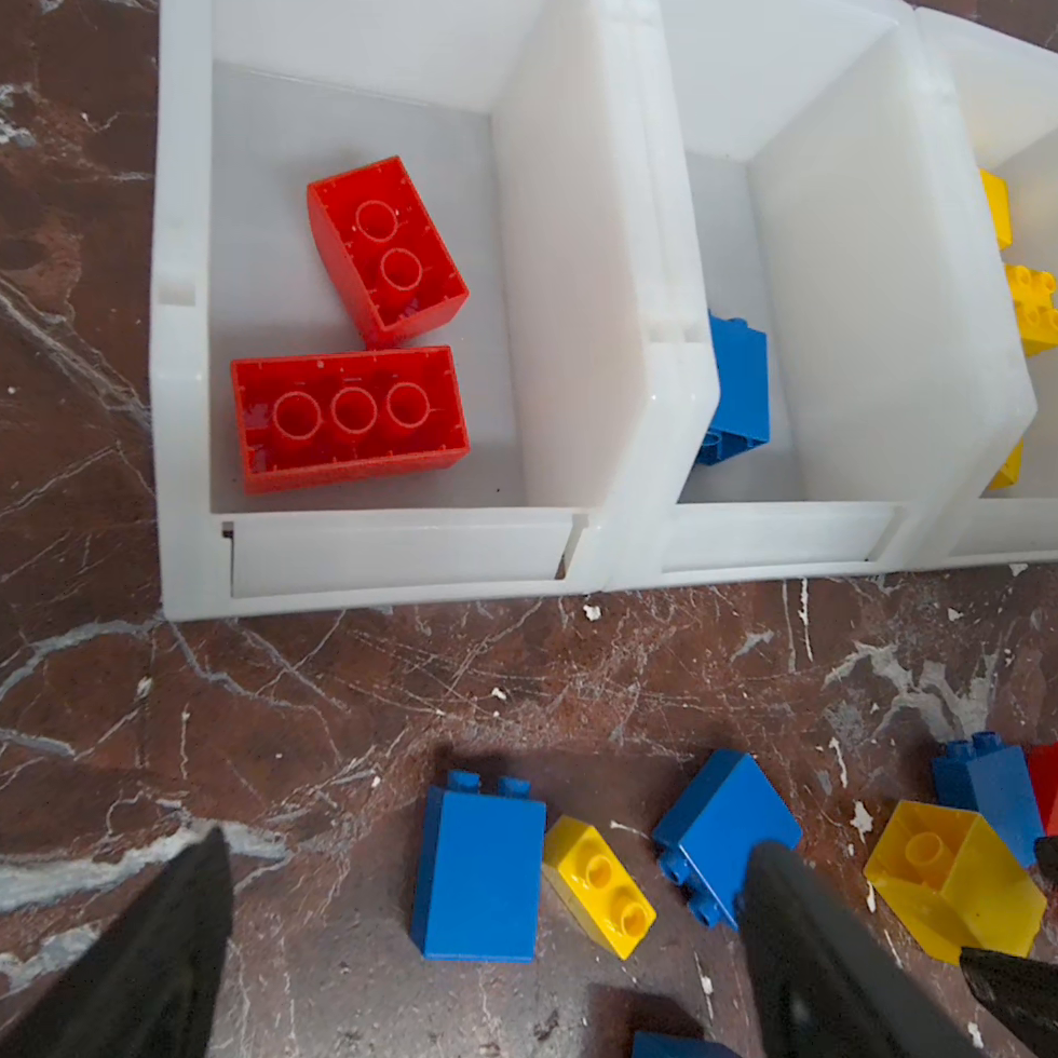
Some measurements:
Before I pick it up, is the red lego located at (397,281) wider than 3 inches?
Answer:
no
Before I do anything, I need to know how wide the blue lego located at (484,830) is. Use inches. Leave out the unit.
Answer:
1.3
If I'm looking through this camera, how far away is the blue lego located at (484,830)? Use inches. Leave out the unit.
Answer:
7.9
